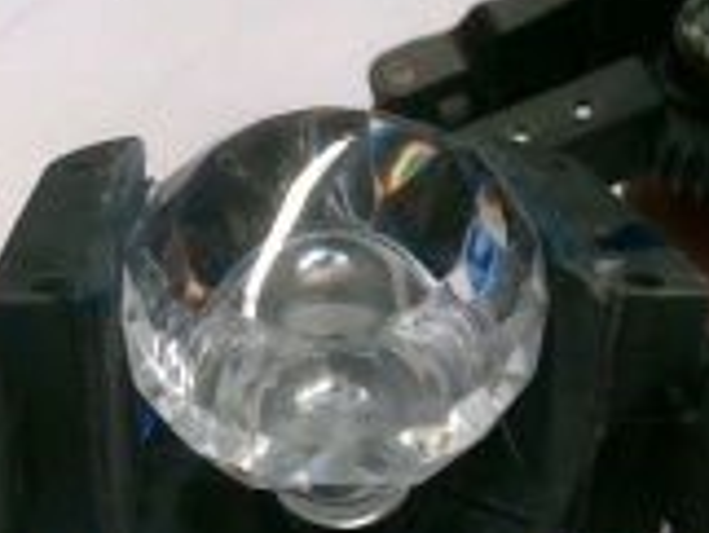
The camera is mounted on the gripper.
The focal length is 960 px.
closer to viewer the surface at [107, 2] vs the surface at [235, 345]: surface at [235, 345]
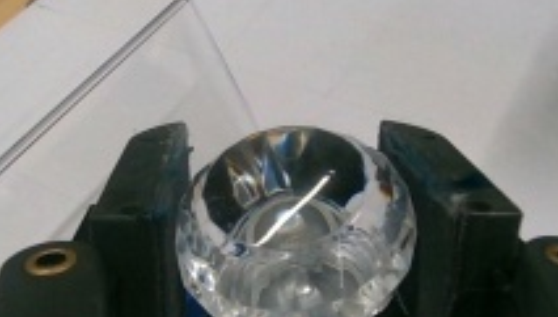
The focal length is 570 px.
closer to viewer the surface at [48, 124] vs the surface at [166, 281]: surface at [166, 281]
